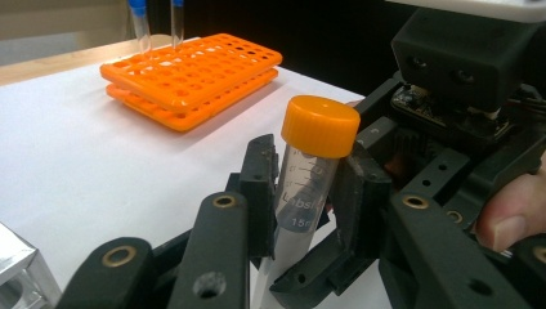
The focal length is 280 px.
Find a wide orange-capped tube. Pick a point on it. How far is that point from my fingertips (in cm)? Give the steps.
Where the fingertips would meet: pixel (297, 159), depth ≈ 11.2 cm
Wide orange-capped tube: pixel (321, 120), depth ≈ 7.4 cm
Ahead = object depth − fingertip depth = 7.4 − 11.2 = -3.8 cm
Right of the fingertips ≈ 0.3 cm
Down from the fingertips ≈ -1.1 cm
Straight-line distance = √(ahead² + right² + down²) = √((-3.8)² + 0.3² + (-1.1)²) = 4.0 cm
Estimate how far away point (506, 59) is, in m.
0.096
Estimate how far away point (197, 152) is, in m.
0.302
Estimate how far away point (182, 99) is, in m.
0.289
